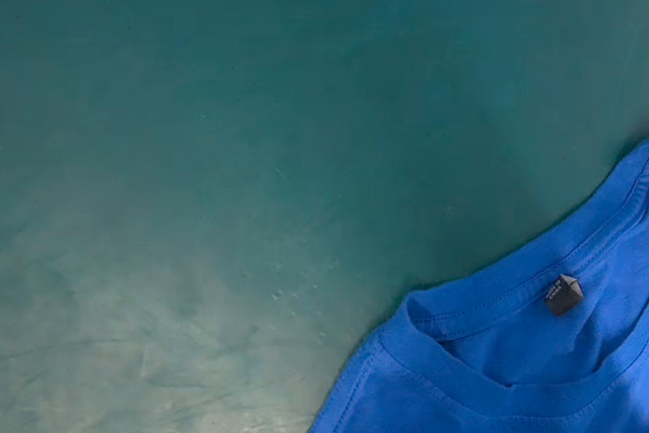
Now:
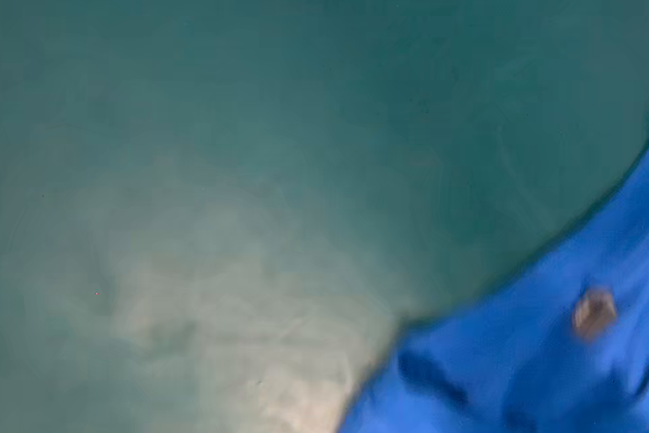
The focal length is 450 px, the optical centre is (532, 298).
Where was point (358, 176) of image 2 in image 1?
[387, 208]
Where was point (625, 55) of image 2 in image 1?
[586, 131]
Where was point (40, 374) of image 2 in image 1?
[106, 361]
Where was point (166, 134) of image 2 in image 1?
[244, 169]
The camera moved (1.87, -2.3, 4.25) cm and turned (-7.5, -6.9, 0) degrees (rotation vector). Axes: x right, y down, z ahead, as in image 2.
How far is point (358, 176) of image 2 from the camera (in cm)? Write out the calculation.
Same point in image 1: (387, 208)
Lens distortion: small, but non-square pixels can throw off triangulation
Estimated depth ≈ 14.7 cm
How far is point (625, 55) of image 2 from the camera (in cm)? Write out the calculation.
Same point in image 1: (586, 131)
Lens distortion: small, but non-square pixels can throw off triangulation
Estimated depth ≈ 16.1 cm
